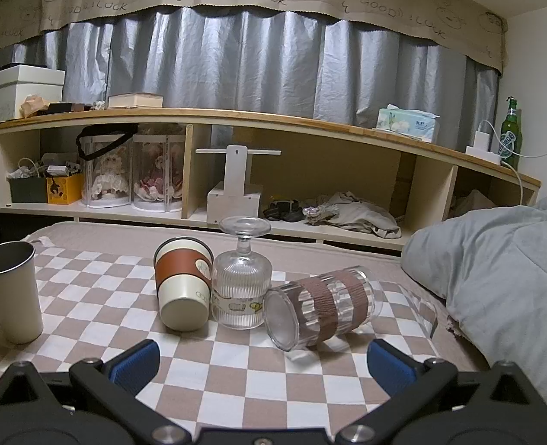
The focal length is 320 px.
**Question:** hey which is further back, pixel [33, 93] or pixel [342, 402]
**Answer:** Probably pixel [33, 93].

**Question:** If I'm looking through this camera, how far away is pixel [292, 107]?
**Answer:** It's 1028 millimetres away.

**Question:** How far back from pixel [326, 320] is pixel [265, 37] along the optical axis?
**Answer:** That's about 629 millimetres.

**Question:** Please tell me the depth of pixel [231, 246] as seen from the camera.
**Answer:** 712 millimetres from the camera.

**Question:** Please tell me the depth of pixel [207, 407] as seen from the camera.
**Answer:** Depth: 255 millimetres.

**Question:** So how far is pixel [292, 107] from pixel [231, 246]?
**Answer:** Somewhere around 561 millimetres.

